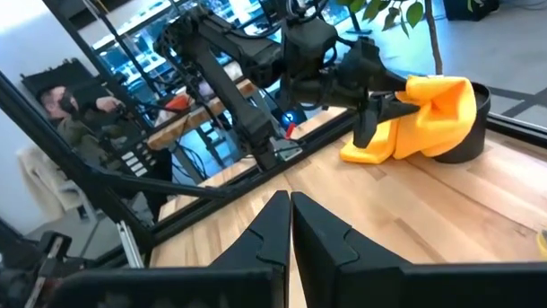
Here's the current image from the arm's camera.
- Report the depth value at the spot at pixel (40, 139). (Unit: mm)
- 550mm
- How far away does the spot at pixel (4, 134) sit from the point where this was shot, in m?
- 3.117m
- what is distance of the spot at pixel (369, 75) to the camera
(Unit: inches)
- 16.7in
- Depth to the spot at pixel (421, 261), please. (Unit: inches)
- 15.0in
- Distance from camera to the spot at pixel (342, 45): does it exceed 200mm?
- yes
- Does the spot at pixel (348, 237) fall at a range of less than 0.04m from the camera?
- no
